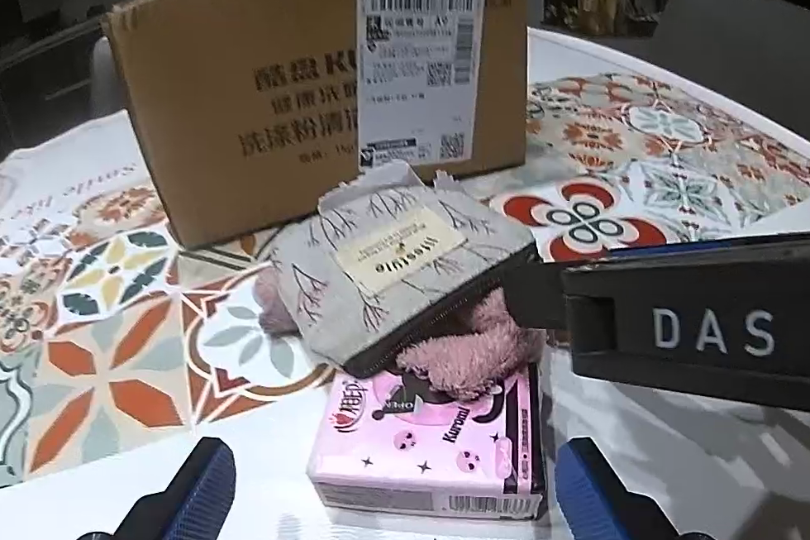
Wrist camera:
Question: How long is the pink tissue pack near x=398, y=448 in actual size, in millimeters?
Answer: 70 millimeters.

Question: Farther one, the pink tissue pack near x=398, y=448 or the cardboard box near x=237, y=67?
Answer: The cardboard box.

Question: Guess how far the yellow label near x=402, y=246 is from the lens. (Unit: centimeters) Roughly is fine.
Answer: 20 centimeters.

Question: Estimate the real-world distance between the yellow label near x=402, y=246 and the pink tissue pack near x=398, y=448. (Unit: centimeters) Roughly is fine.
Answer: 8 centimeters.

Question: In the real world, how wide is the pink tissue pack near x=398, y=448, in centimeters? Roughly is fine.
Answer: 4 centimeters.

